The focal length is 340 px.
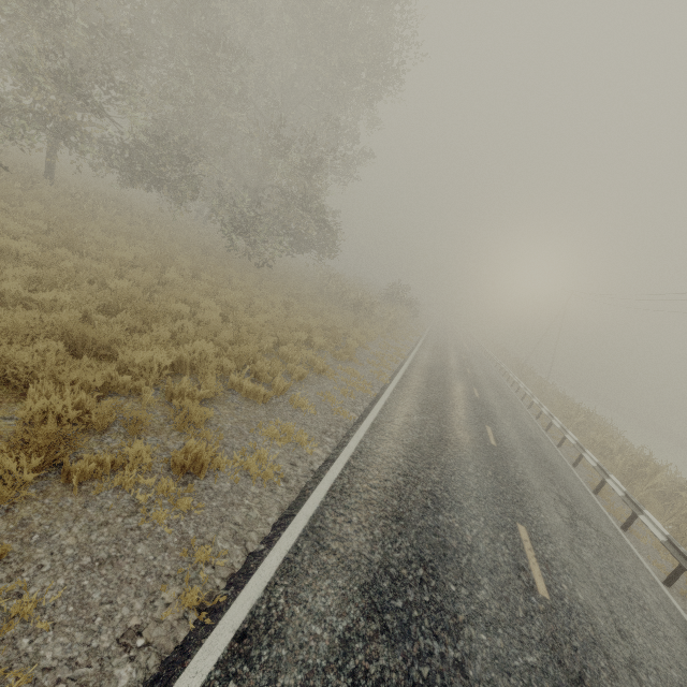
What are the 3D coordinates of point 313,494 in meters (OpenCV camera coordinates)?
(-0.44, 2.24, 5.11)

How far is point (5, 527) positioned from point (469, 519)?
20.8ft

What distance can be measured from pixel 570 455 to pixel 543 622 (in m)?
13.0

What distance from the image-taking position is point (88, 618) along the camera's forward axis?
2775 millimetres

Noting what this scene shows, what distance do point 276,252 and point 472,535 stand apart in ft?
54.4

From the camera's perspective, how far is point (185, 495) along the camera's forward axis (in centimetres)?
426

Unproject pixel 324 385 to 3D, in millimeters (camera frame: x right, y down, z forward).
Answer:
(-526, 1187, 9617)

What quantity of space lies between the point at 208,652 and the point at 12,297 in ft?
23.8

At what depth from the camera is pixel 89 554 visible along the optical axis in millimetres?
3197

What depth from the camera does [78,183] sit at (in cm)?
1944

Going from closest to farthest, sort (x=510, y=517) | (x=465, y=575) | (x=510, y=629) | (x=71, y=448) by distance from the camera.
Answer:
(x=71, y=448) < (x=510, y=629) < (x=465, y=575) < (x=510, y=517)

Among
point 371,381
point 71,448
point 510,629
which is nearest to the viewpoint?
point 71,448

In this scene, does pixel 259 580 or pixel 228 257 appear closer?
pixel 259 580

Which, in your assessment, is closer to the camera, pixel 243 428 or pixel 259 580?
pixel 259 580

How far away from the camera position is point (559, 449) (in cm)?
1539

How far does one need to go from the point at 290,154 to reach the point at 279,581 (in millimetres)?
20169

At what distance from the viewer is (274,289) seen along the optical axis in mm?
17453

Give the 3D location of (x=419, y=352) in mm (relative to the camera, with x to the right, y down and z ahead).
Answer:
(4623, 557, 20984)

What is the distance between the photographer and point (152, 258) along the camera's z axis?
12.8 m

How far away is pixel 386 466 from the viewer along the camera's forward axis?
6707 mm

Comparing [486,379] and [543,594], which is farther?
[486,379]

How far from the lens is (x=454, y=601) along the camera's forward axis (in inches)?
170

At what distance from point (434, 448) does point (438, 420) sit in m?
2.24
